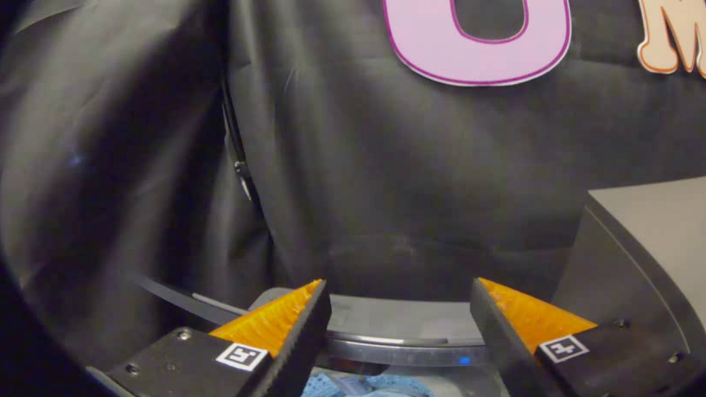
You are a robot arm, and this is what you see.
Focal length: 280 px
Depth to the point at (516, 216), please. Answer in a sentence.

I'd estimate 35.4 centimetres.

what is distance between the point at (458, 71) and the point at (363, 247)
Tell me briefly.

About 32.6 centimetres, straight-line.

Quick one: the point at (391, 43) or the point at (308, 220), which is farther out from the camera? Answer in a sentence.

I think the point at (308, 220).

